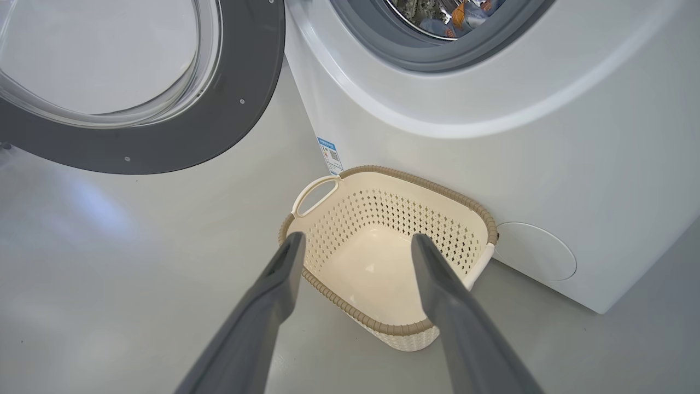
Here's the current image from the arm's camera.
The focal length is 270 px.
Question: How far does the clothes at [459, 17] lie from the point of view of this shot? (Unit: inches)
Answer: 12.7 in

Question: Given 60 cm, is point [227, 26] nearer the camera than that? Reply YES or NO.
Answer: YES

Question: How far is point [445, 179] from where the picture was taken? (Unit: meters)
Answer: 0.367 m

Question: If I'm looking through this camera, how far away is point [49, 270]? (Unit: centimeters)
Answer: 66.6 cm

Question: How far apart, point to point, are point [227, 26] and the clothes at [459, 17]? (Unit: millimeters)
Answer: 298 mm

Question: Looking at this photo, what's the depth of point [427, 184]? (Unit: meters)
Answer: 0.393 m

